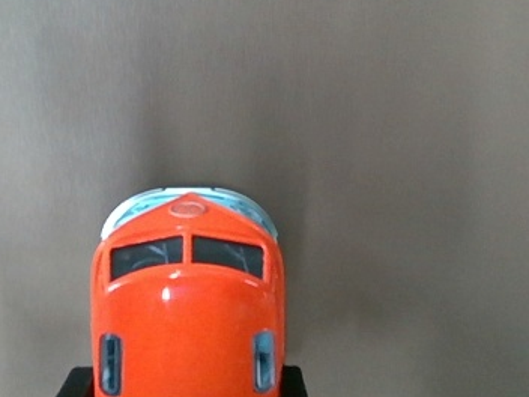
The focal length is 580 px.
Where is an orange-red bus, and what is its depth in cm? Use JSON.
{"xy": [188, 298], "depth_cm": 12.2}
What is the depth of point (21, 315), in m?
0.172
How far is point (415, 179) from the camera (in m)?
0.175
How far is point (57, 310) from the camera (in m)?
0.173
